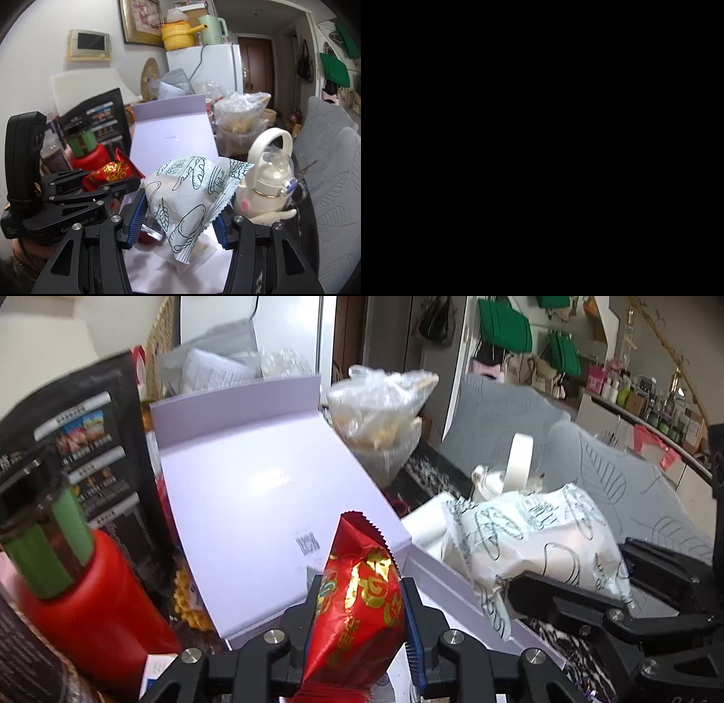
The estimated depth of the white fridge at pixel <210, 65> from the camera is 75.0 centimeters.
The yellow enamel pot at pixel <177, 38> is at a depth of 67.9 centimeters.
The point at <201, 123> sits 37.5 centimeters from the camera.
